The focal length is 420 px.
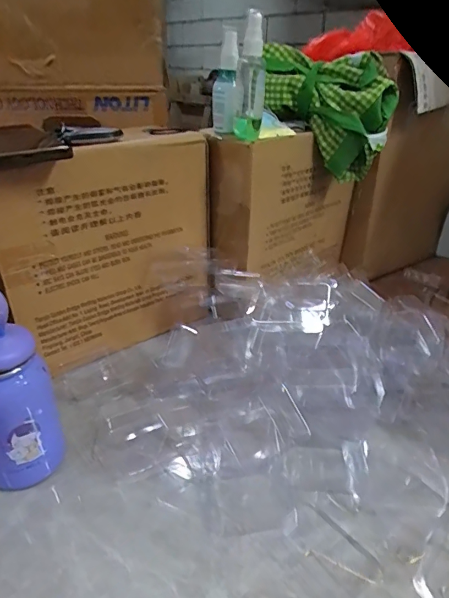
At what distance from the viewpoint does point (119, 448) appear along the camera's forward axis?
443 millimetres

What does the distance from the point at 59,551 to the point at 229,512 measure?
0.147 meters

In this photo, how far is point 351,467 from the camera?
42.5 cm

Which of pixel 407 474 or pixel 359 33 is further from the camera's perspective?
pixel 359 33

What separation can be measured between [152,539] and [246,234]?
1.247ft

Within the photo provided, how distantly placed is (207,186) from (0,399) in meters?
0.370

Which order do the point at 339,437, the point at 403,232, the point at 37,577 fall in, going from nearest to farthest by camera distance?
the point at 37,577 → the point at 339,437 → the point at 403,232

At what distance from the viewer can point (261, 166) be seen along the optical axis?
1.799 ft

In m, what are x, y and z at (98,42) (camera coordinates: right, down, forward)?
(-0.204, -0.414, 0.680)

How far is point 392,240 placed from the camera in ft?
2.740

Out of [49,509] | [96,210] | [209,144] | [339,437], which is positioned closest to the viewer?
[49,509]

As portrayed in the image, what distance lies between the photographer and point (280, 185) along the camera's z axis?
0.591m

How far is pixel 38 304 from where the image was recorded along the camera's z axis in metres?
0.499

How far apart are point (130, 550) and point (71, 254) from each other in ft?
1.046

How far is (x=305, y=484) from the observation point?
0.409 meters

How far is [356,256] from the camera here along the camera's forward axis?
794mm

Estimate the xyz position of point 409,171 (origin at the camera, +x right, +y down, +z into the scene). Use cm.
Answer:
(33.6, -23.3, 76.5)

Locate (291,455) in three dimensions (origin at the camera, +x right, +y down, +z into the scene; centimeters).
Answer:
(6.9, 16.2, 43.3)

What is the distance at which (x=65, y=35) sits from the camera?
24.41 inches

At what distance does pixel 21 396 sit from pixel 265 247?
1.251 ft

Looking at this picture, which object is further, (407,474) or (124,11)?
(124,11)

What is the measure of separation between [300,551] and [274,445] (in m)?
0.104

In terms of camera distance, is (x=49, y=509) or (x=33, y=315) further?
(x=33, y=315)
